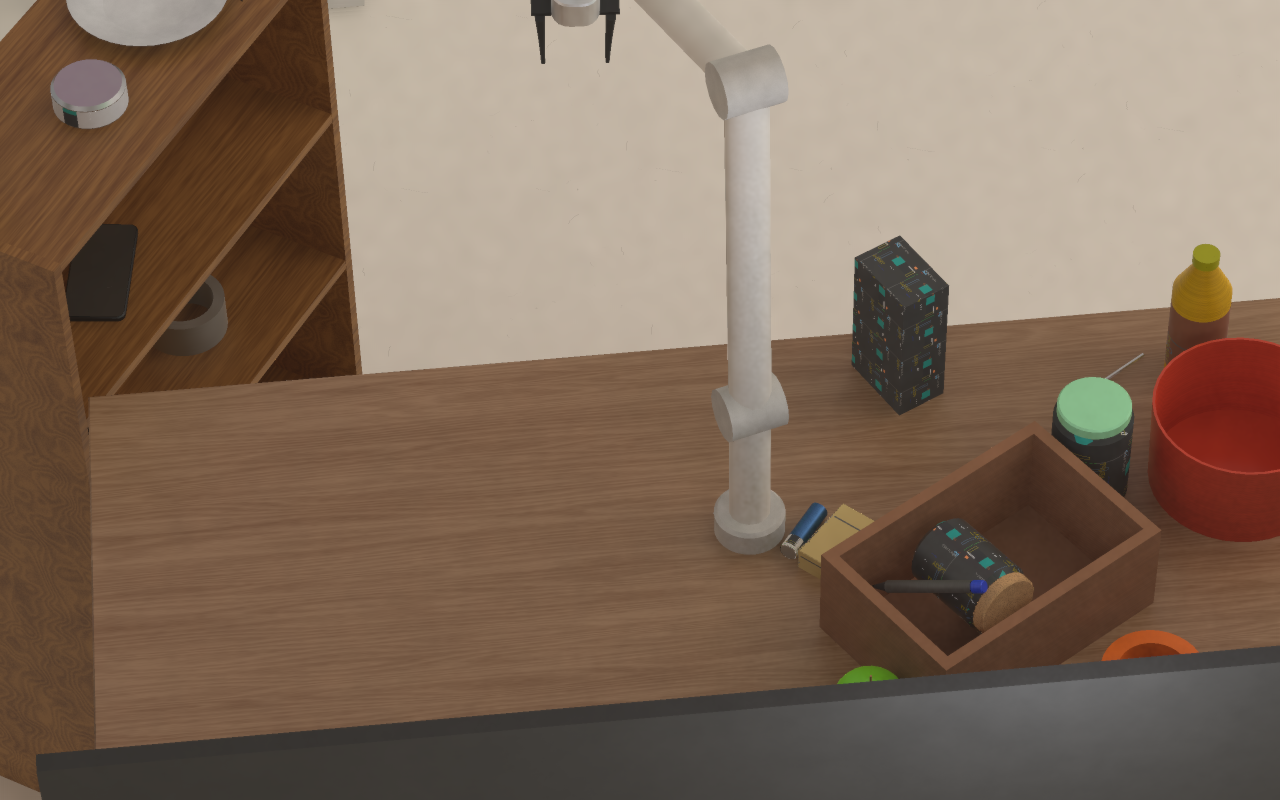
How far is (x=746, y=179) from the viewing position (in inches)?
170.56

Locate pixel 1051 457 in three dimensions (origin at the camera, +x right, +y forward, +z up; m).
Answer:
(0.442, 4.673, -0.062)

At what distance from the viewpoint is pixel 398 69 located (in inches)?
253.78

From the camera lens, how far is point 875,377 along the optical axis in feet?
15.98

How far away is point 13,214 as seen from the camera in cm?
479.9

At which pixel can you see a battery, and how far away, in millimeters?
(803, 530), 4723 millimeters

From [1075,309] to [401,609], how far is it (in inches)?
66.70

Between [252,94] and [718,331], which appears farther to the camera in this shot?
[718,331]

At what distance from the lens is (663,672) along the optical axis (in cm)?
462.0

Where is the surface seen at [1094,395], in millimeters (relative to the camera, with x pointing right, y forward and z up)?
(490, 4691, 5)

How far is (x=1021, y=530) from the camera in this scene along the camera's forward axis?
4.74m

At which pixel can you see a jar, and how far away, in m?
(971,561), 4.549 m

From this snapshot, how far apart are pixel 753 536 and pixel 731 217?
1.521 feet

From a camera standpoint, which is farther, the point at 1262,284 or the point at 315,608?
the point at 1262,284

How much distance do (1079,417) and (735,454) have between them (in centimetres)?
37.4

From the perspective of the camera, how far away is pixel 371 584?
15.447 feet

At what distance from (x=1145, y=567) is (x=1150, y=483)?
191 mm

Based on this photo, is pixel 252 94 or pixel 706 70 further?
pixel 252 94

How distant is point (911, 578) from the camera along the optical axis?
4.70 meters
